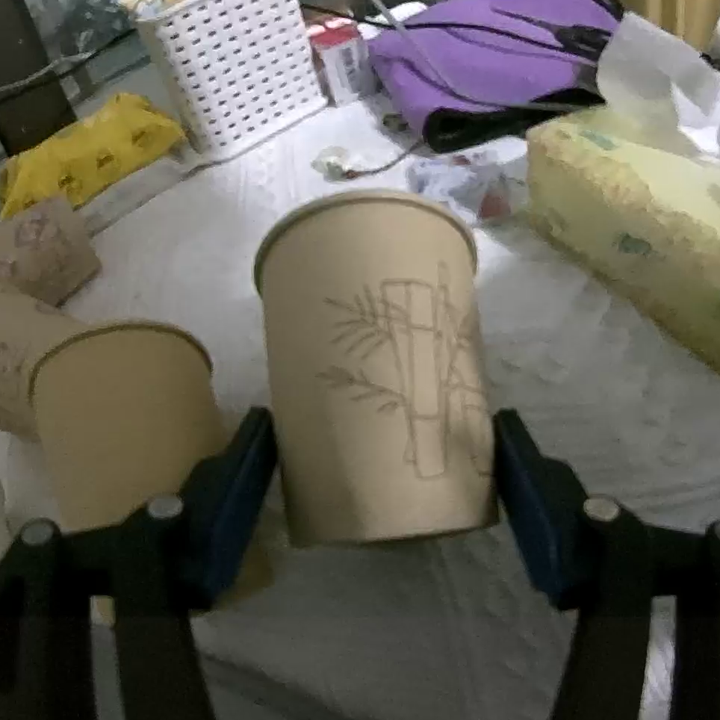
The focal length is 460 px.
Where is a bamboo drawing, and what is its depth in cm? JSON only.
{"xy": [382, 375], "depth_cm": 9.6}
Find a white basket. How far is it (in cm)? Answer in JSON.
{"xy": [240, 54], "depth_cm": 24.5}
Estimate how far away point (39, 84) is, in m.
0.265
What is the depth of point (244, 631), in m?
0.112
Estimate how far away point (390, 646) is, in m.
0.105
